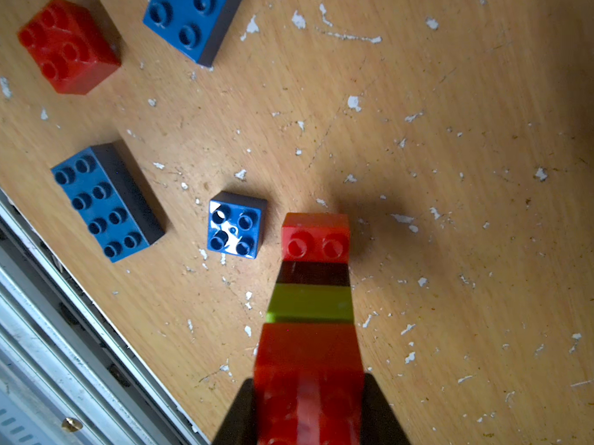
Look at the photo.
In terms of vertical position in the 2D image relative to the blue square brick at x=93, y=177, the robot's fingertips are further down.
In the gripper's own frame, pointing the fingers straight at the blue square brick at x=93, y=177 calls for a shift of 12.2cm to the left and 3.4cm up.
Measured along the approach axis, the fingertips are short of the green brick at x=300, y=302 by 2.0cm.
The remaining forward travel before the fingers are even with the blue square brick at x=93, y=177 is 10.3cm.
